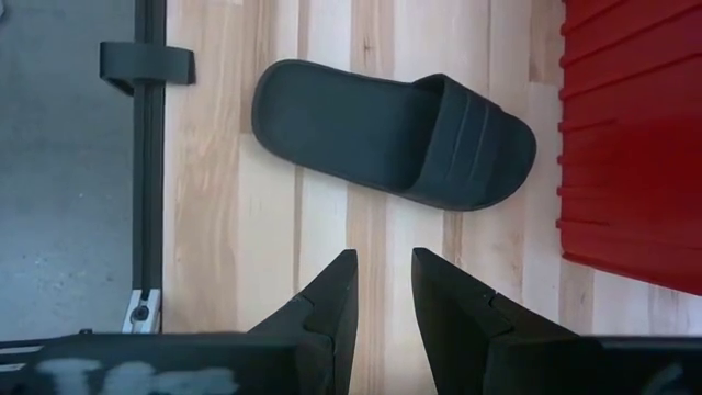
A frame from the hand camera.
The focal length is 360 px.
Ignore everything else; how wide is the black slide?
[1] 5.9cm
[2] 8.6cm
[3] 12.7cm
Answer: [2]
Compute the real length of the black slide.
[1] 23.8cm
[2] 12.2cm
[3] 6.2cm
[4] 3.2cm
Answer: [1]
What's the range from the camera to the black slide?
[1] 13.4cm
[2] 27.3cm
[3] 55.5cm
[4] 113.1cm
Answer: [2]
